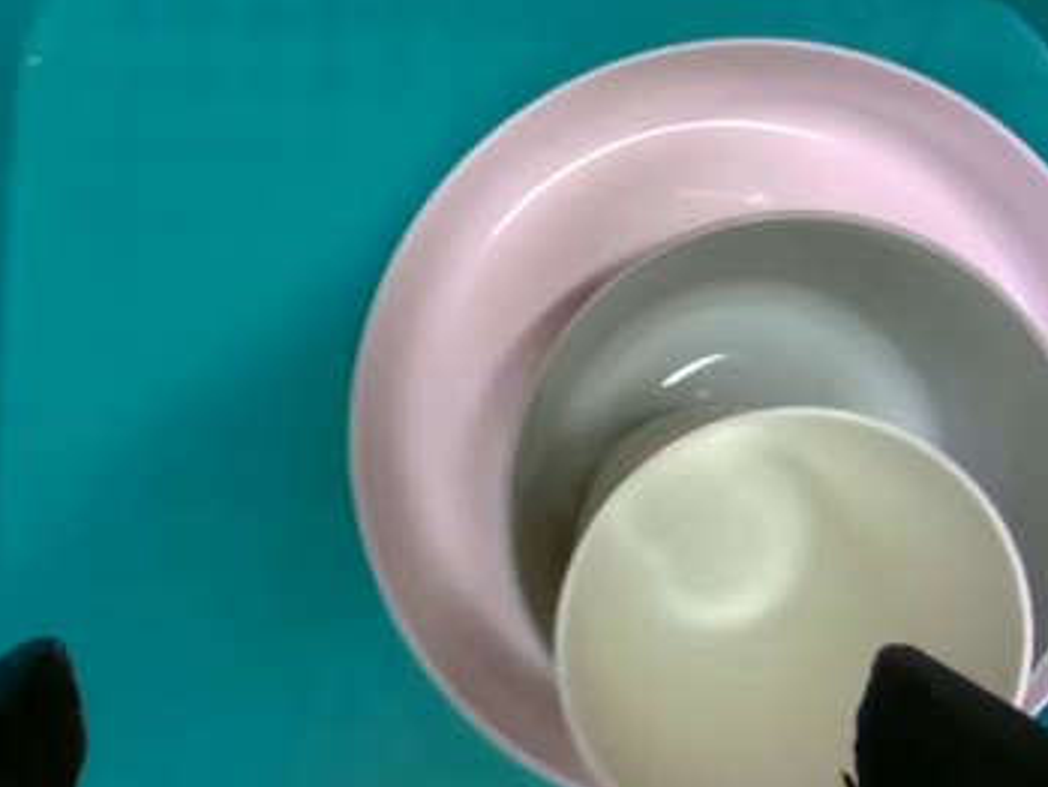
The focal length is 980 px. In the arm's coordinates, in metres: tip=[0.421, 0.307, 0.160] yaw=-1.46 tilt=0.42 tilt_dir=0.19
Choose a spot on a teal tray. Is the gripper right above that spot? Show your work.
Teal tray: at (238, 55)
Where the gripper would land: (488, 472)
Error right in the image ≈ -0.066 m
Error up in the image ≈ 0.107 m
Image right, in the arm's axes = (cos(yaw), sin(yaw)) = (cos(-1.46), sin(-1.46)) = (0.111, -0.994)
Image up, in the arm's axes = (-sin(yaw), cos(yaw)) = (0.994, 0.111)
Move = error right × image right + error up × image up = -0.066 × (0.111, -0.994) + 0.107 × (0.994, 0.111) = (0.099, 0.077) m
Goal = tip + move = (0.421, 0.307) + (0.099, 0.077) = (0.520, 0.384) m
Length of the move = √(0.099² + 0.077²) = 0.125 m
Lined up (within 0.02 m)? 0.125 ≥ 0.02, so no
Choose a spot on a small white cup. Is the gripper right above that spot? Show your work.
Small white cup: at (797, 542)
Where the gripper would land: (488, 472)
Error right in the image ≈ 0.077 m
Error up in the image ≈ -0.017 m
Image right, in the arm's axes = (cos(yaw), sin(yaw)) = (cos(-1.46), sin(-1.46)) = (0.111, -0.994)
Image up, in the arm's axes = (-sin(yaw), cos(yaw)) = (0.994, 0.111)
Move = error right × image right + error up × image up = 0.077 × (0.111, -0.994) + (-0.017) × (0.994, 0.111) = (-0.008, -0.078) m
Goal = tip + move = (0.421, 0.307) + (-0.008, -0.078) = (0.413, 0.229) m
Length of the move = √((-0.008)² + (-0.078)²) = 0.078 m
Lined up (within 0.02 m)? 0.078 ≥ 0.02, so no
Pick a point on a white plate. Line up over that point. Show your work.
White plate: at (704, 133)
Where the gripper would land: (488, 472)
Error right in the image ≈ 0.051 m
Error up in the image ≈ 0.083 m
Image right, in the arm's axes = (cos(yaw), sin(yaw)) = (cos(-1.46), sin(-1.46)) = (0.111, -0.994)
Image up, in the arm's axes = (-sin(yaw), cos(yaw)) = (0.994, 0.111)
Move = error right × image right + error up × image up = 0.051 × (0.111, -0.994) + 0.083 × (0.994, 0.111) = (0.088, -0.041) m
Goal = tip + move = (0.421, 0.307) + (0.088, -0.041) = (0.509, 0.266) m
Length of the move = √(0.088² + (-0.041)²) = 0.097 m
Lined up before the move (within 0.02 m)? 0.097 ≥ 0.02, so no
